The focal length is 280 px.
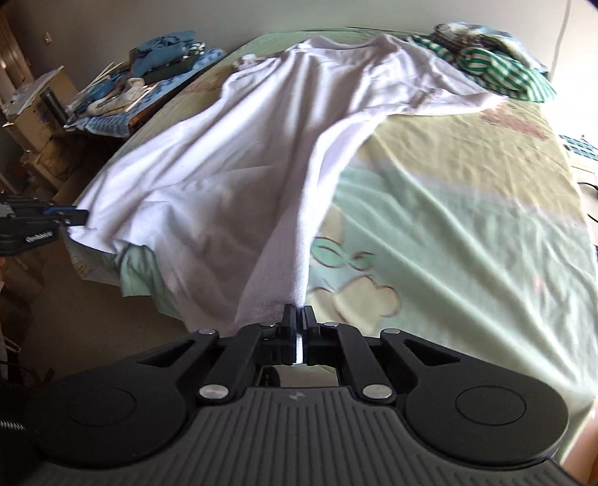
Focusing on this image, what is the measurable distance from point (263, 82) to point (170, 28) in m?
0.78

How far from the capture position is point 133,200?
30.4 centimetres

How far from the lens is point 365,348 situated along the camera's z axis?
78 millimetres

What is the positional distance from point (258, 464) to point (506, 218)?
306mm

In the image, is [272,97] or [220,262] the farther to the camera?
[272,97]

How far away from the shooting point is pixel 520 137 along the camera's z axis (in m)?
0.29

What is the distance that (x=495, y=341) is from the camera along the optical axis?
17.7 cm

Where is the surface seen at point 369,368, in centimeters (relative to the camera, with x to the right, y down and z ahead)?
(1.9, 3.3, 6.6)

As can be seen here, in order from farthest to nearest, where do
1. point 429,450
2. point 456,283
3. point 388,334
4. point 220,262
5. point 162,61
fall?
point 162,61 > point 220,262 > point 456,283 > point 388,334 > point 429,450

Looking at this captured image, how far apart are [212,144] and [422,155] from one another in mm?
273

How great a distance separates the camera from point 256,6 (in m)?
0.62

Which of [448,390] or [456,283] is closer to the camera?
[448,390]

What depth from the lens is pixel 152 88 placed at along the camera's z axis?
0.63 m

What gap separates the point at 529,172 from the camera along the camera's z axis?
25.8cm

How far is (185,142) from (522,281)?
1.449 ft

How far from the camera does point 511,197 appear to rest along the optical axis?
24.4 cm

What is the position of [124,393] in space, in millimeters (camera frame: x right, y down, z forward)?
(-41, 35, 49)

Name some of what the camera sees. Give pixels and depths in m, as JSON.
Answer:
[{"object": "white T-shirt", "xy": [261, 149], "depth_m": 0.335}]
